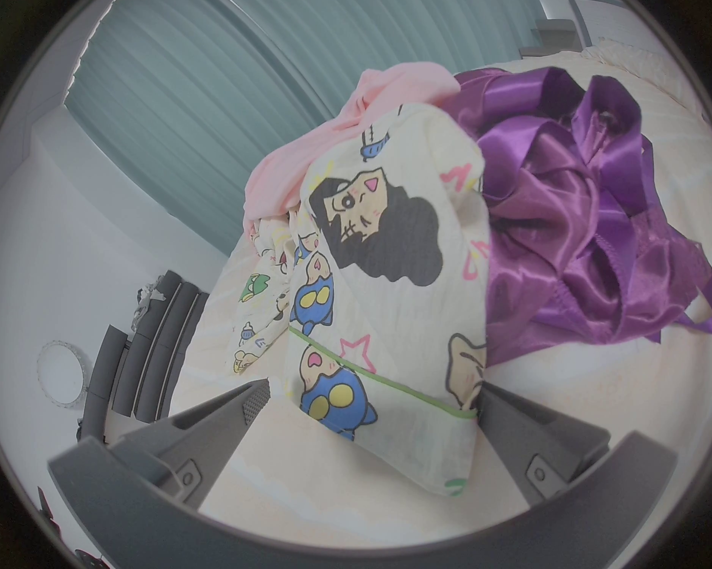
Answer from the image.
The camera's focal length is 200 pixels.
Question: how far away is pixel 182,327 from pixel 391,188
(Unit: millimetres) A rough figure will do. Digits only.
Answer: 1905

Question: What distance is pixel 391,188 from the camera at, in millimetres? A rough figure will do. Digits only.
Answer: 68

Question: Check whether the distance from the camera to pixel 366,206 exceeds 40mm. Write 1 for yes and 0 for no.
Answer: 1

